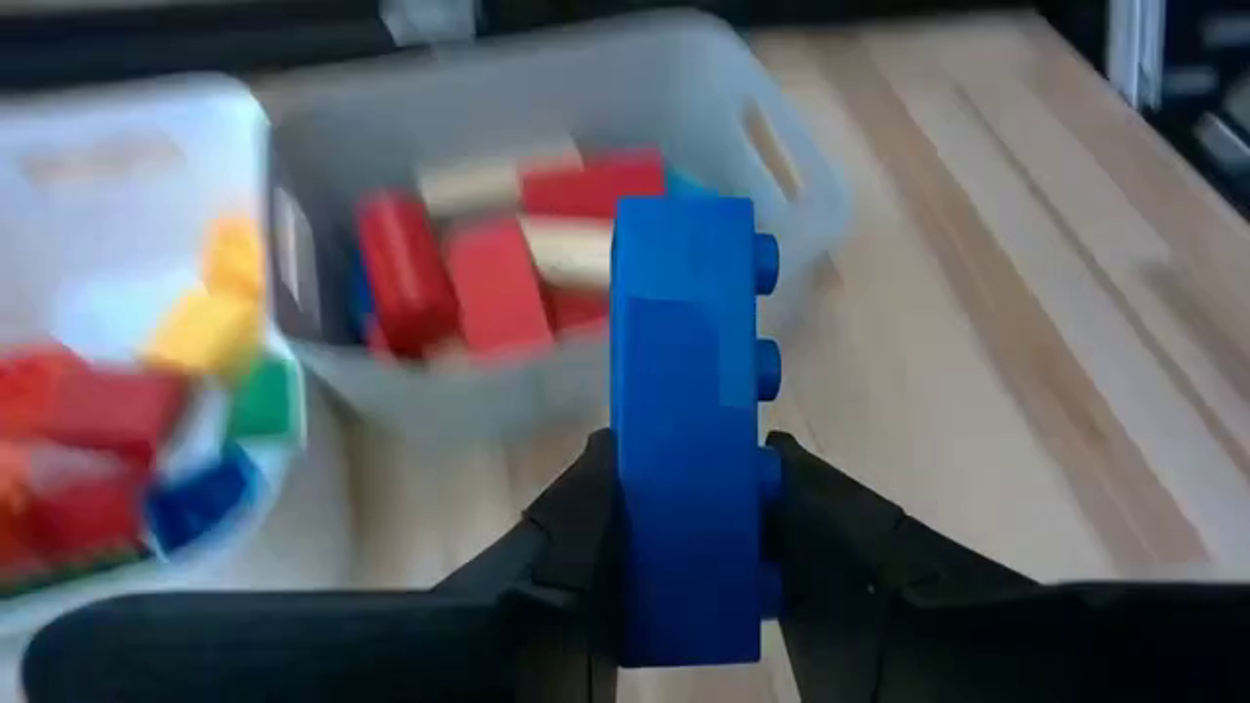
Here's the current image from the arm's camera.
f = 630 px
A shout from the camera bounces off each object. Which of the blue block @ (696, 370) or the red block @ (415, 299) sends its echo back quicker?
The blue block
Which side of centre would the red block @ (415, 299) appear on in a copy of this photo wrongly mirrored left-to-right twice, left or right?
Left
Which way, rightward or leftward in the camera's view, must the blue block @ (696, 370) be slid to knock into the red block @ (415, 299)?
Leftward
